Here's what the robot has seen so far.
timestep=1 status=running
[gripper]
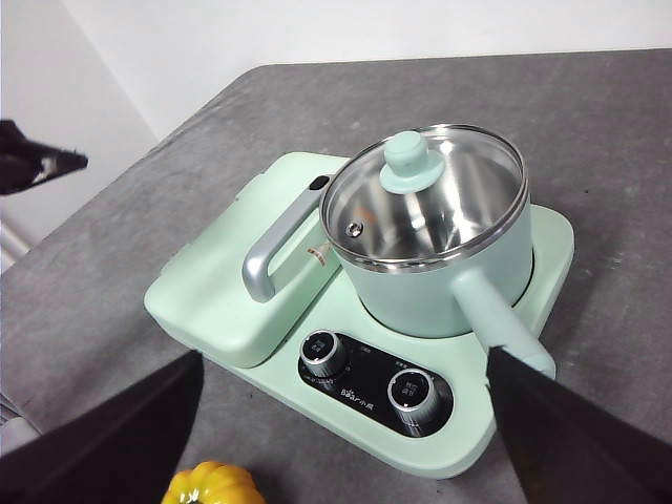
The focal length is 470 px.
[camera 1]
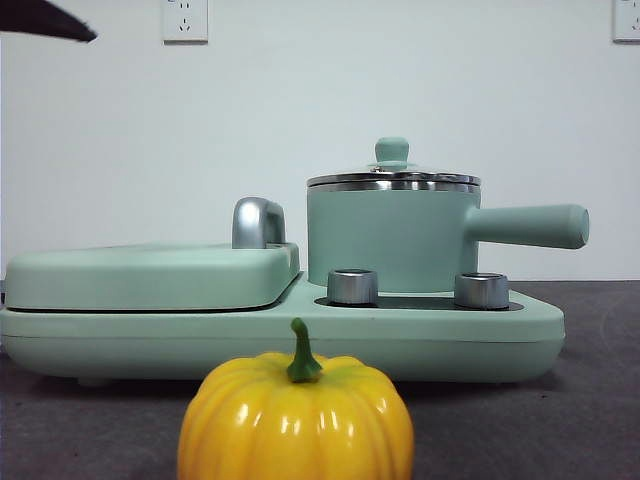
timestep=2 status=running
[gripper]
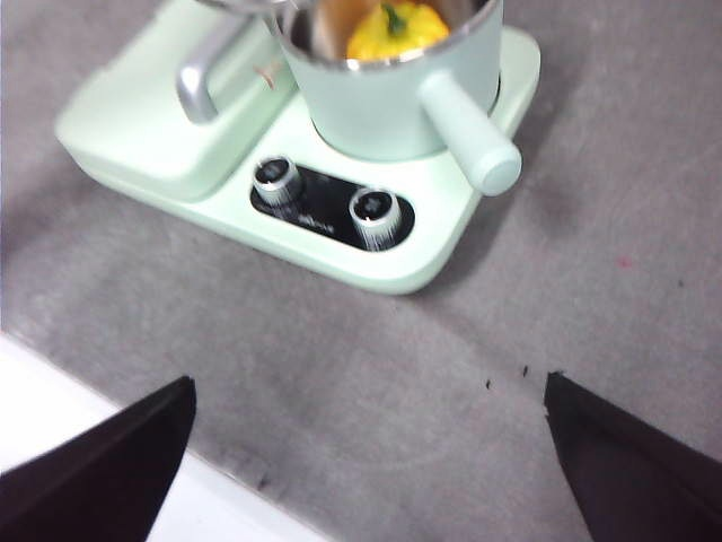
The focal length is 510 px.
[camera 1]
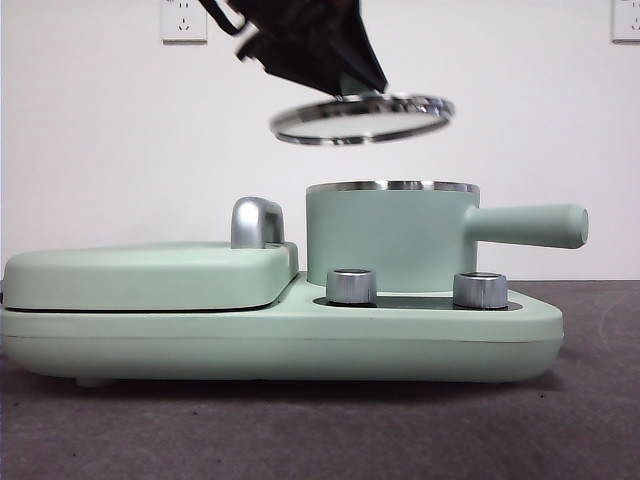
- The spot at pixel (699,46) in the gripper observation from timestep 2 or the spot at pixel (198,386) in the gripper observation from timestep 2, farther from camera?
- Looks like the spot at pixel (699,46) in the gripper observation from timestep 2.
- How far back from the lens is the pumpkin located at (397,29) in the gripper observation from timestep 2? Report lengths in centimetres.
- Maybe 35.5cm.
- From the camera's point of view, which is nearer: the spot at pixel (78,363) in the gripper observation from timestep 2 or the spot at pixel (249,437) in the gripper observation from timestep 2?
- It's the spot at pixel (249,437) in the gripper observation from timestep 2.
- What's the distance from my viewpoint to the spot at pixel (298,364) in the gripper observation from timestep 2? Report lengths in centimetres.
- Approximately 36.9cm.
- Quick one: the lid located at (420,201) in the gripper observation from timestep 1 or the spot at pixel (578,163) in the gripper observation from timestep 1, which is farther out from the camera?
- The spot at pixel (578,163) in the gripper observation from timestep 1 is the more distant one.
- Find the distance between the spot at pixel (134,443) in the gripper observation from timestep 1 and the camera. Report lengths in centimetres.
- Looks like 8.9cm.
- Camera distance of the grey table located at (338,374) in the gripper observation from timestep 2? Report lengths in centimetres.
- I'd estimate 36.0cm.
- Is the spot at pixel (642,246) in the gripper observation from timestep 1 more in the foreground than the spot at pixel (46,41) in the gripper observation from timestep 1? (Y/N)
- Y.
